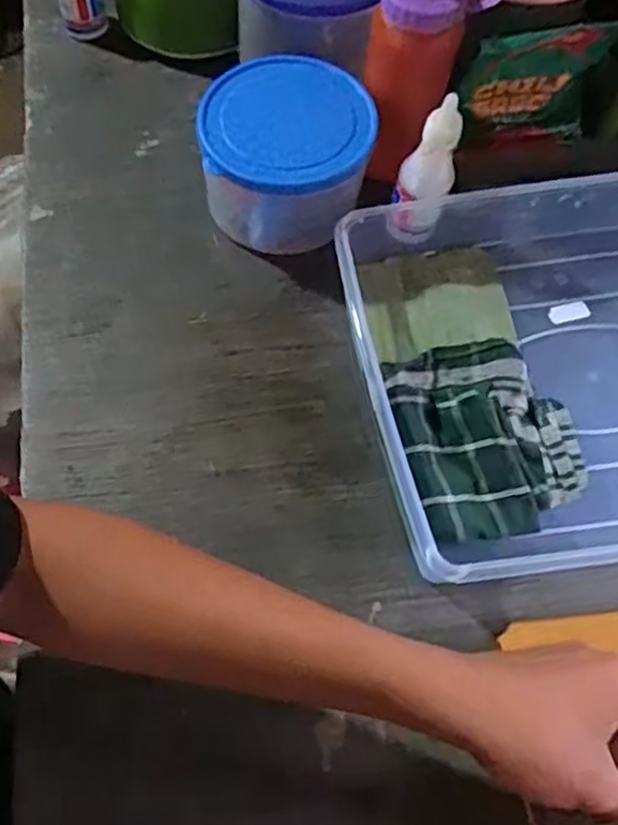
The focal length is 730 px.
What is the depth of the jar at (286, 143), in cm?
60.9
